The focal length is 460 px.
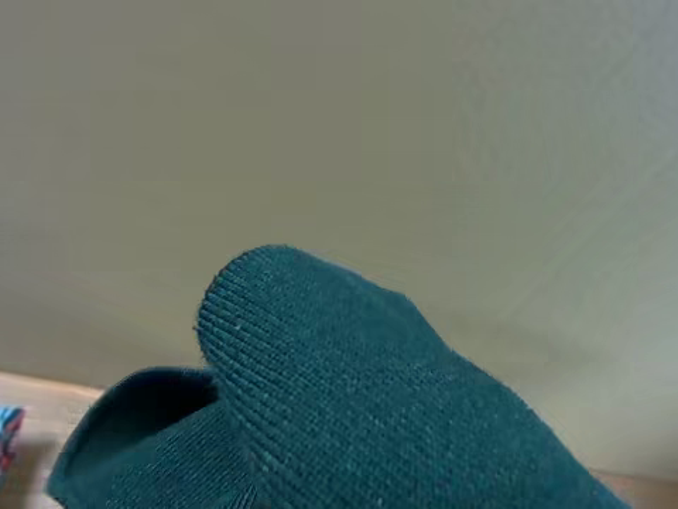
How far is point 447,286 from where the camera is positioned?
1.340 feet

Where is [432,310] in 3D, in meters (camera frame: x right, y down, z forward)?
(0.089, 0.053, 0.428)

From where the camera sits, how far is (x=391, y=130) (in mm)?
313

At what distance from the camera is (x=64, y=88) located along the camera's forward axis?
0.947 feet

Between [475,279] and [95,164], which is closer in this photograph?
[95,164]

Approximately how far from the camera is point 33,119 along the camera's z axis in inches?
11.82

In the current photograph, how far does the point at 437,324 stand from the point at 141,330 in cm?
27.6

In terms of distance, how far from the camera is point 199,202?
34.4 centimetres

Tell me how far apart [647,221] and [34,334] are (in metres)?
0.548

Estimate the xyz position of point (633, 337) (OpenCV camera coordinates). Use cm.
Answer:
(31.3, 8.8, 46.7)

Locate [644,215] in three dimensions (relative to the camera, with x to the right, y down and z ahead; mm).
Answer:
(255, -32, 366)

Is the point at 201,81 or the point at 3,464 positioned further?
the point at 3,464

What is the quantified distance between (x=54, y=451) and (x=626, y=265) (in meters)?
0.548

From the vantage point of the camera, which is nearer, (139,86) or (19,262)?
(139,86)

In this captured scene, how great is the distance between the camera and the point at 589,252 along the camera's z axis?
1.275 ft

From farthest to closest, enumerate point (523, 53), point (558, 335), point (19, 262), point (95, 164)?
point (558, 335), point (19, 262), point (95, 164), point (523, 53)

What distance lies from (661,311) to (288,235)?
1.249ft

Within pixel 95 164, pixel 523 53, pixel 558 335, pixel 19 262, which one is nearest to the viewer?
pixel 523 53

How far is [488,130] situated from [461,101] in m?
0.031

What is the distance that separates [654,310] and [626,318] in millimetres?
28

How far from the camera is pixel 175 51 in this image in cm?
27.7

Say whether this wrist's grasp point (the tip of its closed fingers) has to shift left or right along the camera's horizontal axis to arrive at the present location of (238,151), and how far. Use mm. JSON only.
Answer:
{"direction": "left", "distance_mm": 73}

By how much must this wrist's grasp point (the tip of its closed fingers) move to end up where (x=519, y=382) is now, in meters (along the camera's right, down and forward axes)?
(0.201, 0.112, 0.414)

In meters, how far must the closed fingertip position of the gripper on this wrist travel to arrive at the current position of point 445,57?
0.253

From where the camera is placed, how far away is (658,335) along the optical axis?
0.467 m

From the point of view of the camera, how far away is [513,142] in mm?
321

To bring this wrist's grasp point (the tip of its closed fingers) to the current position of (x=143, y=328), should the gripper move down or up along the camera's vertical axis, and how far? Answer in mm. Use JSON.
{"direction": "down", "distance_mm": 34}
